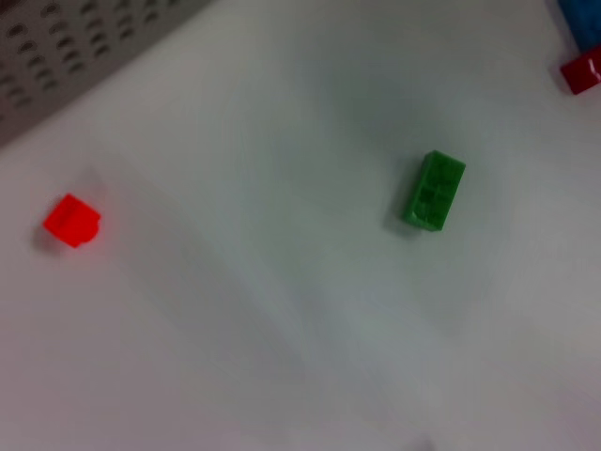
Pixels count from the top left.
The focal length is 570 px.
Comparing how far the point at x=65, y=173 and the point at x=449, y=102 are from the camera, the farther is the point at x=449, y=102.
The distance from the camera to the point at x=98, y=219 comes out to 215 mm.
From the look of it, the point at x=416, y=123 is 257 mm from the camera.
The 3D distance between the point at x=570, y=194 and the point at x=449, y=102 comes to 72 mm.
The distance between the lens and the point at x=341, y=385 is 238 mm.
